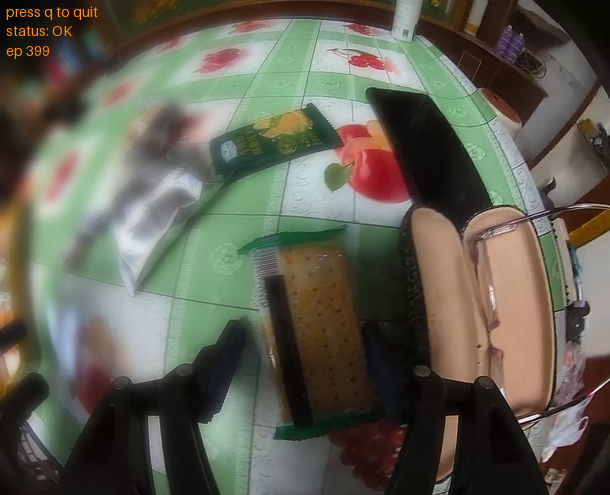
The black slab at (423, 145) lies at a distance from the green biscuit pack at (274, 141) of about 0.111 meters.
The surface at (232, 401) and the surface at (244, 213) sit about 0.108 meters from each other.
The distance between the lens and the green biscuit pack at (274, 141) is 0.142 meters.
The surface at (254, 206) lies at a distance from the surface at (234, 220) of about 0.015 meters.
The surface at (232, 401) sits 0.105 meters from the camera.
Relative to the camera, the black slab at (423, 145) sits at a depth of 0.144 meters.
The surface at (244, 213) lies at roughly 0.136 meters from the camera.
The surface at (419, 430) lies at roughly 0.046 meters from the camera.
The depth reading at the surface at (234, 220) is 0.135 meters.
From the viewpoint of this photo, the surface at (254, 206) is 0.137 meters away.
